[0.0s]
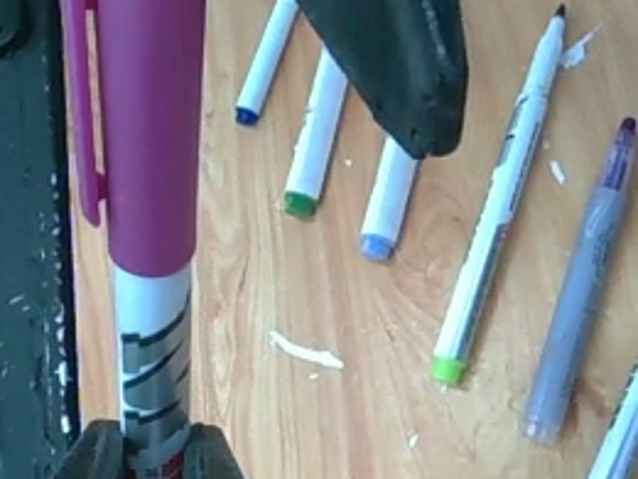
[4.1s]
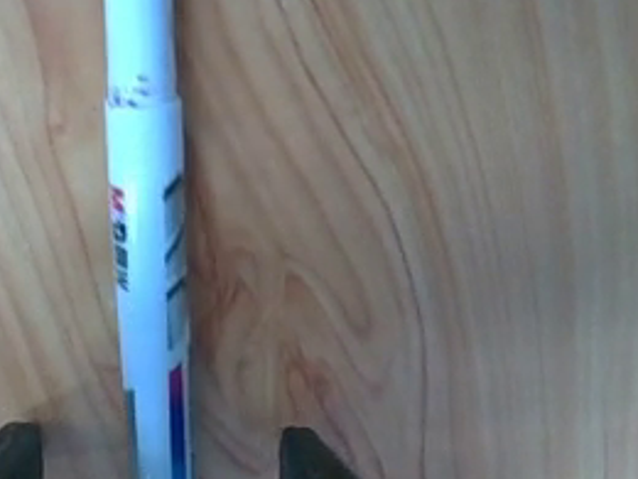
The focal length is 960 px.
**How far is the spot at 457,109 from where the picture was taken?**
13.6 cm.

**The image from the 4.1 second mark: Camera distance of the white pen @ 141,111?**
12.3 cm.

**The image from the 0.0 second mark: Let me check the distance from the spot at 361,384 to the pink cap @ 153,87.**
25.1 cm.

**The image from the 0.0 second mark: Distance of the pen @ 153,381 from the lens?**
12.5 cm.

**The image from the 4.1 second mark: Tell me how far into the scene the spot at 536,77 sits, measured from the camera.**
13.6 cm.

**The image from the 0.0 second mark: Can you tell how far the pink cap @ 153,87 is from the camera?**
9.9 cm.

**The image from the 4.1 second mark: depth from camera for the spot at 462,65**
13.3 cm.

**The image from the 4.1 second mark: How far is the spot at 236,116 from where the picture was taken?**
13.1 cm.

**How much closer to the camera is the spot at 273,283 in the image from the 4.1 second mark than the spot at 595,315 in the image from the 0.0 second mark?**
16.4 cm.

